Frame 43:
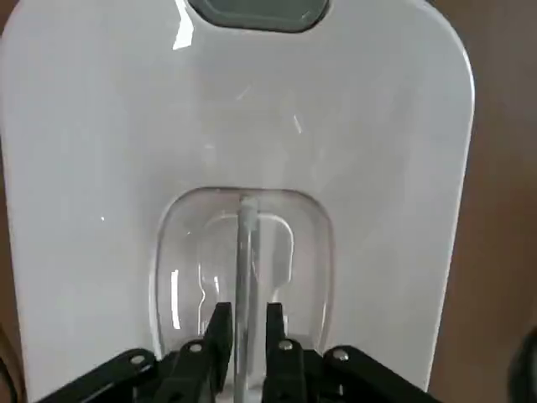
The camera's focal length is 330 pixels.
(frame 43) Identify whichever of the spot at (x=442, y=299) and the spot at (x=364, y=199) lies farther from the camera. the spot at (x=442, y=299)
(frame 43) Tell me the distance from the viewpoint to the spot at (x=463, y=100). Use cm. 16 centimeters
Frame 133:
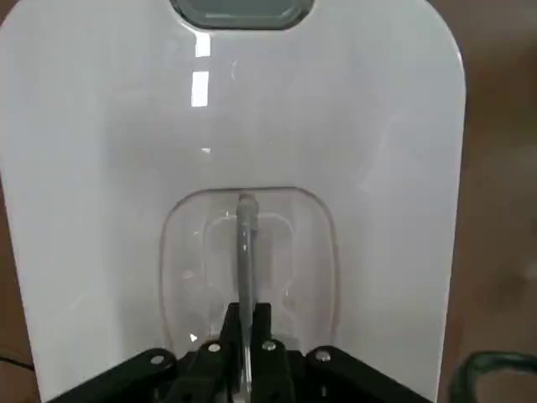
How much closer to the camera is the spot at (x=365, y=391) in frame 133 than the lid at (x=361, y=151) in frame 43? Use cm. 7 centimeters
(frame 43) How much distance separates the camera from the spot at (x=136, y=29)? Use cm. 14 centimeters
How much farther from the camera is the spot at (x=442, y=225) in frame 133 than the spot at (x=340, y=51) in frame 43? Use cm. 3 centimeters
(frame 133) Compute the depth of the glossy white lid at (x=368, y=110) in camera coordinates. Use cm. 15 centimeters
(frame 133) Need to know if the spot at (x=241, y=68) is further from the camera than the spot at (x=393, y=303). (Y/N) N
